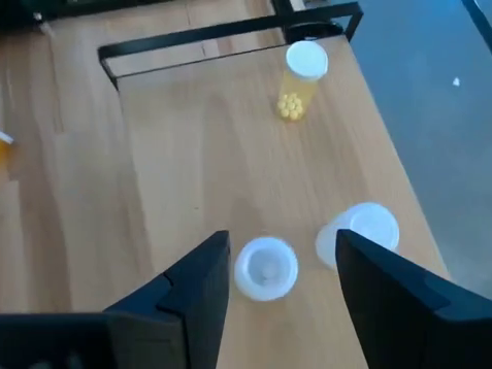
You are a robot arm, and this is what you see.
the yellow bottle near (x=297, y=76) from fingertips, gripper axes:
Right by 1.4 centimetres, then up by 4.6 centimetres, then forward by 12.2 centimetres.
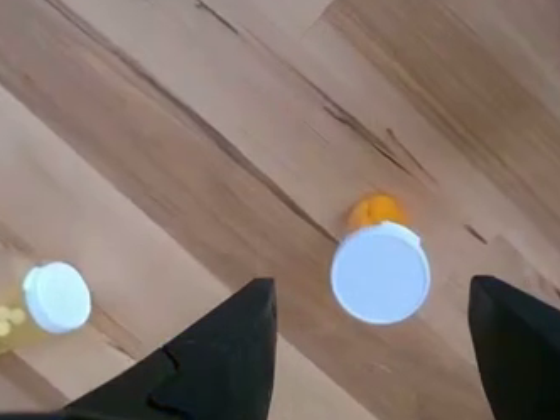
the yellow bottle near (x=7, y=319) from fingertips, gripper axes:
Left by 14.4 centimetres, then down by 6.8 centimetres, then forward by 9.9 centimetres.
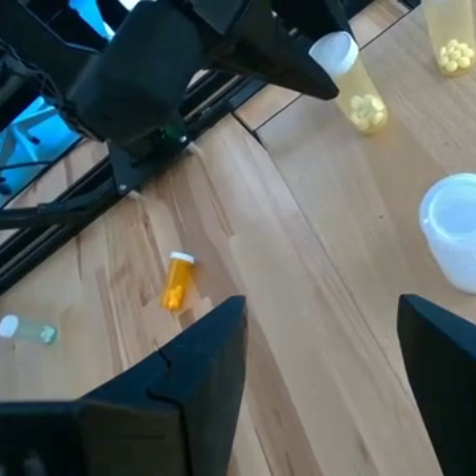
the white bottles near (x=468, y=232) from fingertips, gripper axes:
Right by 5.7 centimetres, then up by 0.1 centimetres, then forward by 5.6 centimetres.
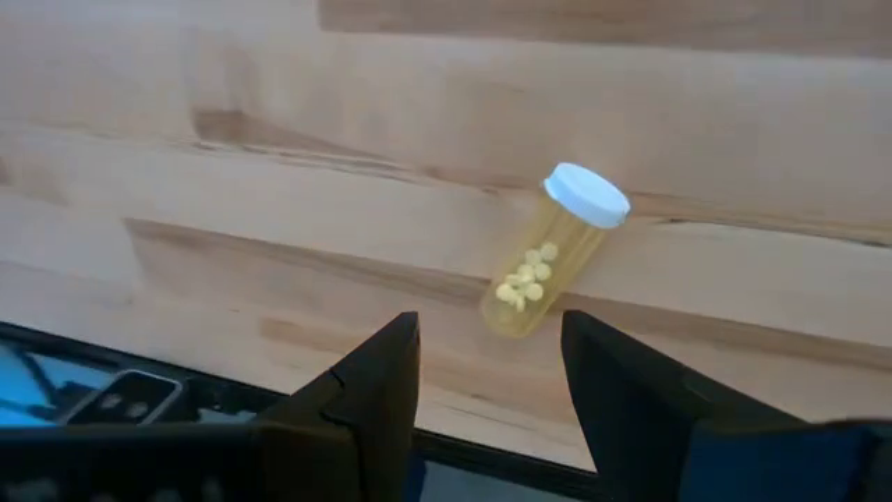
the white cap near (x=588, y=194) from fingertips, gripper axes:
Right by 3.1 centimetres, then up by 2.3 centimetres, then forward by 4.2 centimetres.
